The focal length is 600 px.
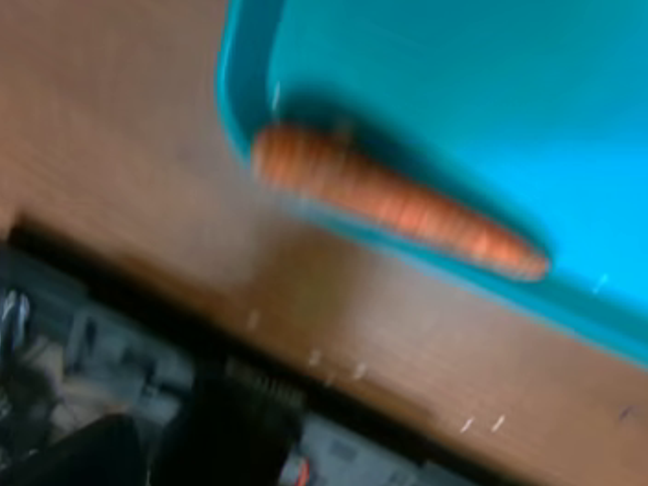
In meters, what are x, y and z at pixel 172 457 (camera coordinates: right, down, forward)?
(-0.065, 0.095, 0.280)

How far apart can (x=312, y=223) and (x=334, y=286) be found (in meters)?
0.037

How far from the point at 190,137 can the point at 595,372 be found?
0.711 feet

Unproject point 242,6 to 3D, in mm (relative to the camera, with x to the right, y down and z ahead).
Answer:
(-26, -79, 206)

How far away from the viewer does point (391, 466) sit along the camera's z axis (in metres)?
0.329

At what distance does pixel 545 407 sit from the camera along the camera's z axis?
0.301 meters

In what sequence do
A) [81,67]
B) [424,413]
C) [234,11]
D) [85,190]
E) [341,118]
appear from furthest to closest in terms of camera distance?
1. [424,413]
2. [85,190]
3. [81,67]
4. [341,118]
5. [234,11]

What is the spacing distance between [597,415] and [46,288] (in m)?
0.288

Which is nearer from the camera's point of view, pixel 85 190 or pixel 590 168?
pixel 590 168

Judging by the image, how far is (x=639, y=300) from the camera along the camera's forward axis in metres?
0.239

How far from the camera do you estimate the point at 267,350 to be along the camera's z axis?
340 mm

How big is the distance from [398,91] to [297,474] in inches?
9.52

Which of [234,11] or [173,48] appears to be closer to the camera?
[234,11]

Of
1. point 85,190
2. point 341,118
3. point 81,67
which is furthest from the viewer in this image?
point 85,190

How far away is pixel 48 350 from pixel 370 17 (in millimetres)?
267

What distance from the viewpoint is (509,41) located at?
0.639ft

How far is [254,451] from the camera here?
301mm

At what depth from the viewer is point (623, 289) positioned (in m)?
0.239

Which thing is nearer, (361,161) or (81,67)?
(361,161)

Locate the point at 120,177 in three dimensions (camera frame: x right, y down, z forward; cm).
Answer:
(-9.1, -3.0, 29.4)

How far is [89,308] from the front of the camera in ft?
1.060

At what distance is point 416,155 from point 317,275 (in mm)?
87

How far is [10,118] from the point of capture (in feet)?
0.960
